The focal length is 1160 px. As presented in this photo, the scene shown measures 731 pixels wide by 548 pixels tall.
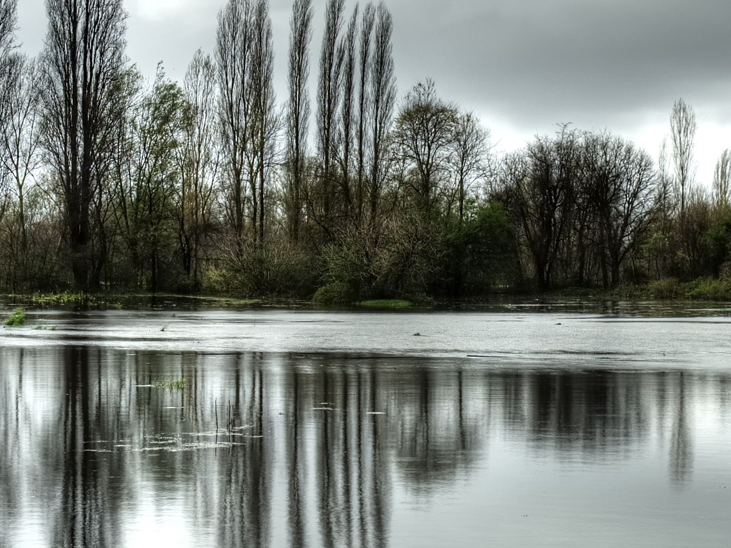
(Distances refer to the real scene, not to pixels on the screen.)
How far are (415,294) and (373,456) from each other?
4619 cm

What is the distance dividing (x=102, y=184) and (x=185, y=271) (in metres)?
10.8

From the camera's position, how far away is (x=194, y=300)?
172ft

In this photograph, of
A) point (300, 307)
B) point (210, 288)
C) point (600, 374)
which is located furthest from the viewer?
point (210, 288)

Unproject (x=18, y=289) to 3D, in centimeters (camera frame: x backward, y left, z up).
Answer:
(-5548, 1583, -70)

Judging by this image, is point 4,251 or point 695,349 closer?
point 695,349

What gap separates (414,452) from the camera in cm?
846

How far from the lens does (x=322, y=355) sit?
61.5 feet

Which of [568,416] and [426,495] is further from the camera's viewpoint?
[568,416]

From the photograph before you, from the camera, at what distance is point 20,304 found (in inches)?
1795

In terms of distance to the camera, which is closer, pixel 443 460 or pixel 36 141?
pixel 443 460

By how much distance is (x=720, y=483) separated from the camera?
23.1 feet

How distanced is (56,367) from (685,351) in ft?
34.2

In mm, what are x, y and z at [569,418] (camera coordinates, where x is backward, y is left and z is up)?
(-10416, -1858, -1325)

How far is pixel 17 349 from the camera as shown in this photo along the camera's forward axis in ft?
64.1

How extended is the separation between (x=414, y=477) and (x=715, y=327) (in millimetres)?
24027

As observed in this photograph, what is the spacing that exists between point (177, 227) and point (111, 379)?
54187 mm

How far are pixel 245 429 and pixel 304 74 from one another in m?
53.7

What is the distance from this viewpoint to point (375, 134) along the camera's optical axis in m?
61.3

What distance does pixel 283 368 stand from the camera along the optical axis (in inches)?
622

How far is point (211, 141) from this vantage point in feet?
227

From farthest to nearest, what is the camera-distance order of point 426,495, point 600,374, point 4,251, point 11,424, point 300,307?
1. point 4,251
2. point 300,307
3. point 600,374
4. point 11,424
5. point 426,495

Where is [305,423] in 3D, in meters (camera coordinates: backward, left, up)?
(-9.96, 0.50, -1.28)
